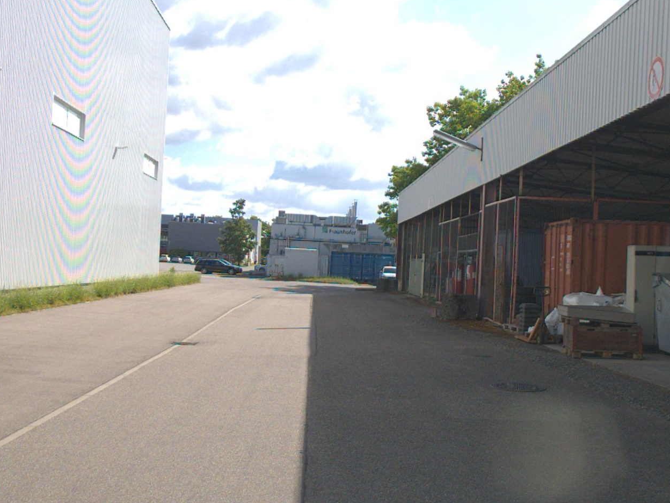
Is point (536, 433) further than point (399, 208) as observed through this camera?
No

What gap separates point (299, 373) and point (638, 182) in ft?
84.3

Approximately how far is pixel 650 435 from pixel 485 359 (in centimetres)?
627

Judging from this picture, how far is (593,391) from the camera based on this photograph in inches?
433

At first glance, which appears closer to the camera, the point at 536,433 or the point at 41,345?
the point at 536,433

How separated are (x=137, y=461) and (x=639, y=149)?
73.6 feet

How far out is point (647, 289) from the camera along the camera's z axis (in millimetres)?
16683

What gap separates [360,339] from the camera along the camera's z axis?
59.1ft

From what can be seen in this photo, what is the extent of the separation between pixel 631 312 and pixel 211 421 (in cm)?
937

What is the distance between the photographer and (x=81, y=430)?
7846mm

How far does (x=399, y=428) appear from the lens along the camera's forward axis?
323 inches

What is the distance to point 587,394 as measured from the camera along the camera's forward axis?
35.1ft

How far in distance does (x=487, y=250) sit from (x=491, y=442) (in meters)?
18.2

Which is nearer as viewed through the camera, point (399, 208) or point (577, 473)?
point (577, 473)

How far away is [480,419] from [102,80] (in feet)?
103

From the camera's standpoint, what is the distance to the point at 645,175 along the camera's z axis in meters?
32.4

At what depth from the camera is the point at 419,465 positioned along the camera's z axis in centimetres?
672

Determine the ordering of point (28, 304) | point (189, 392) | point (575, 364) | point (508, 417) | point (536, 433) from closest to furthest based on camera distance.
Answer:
point (536, 433)
point (508, 417)
point (189, 392)
point (575, 364)
point (28, 304)

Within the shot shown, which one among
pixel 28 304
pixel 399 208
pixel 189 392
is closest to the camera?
pixel 189 392

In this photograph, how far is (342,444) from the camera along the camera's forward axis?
289 inches

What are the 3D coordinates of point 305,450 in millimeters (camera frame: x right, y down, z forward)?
(-245, 1571, 7185)

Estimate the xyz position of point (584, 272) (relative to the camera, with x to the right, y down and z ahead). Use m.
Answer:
(5.56, 0.45, 19.44)

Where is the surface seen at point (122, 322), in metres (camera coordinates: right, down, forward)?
(-4.96, 1.58, 20.09)
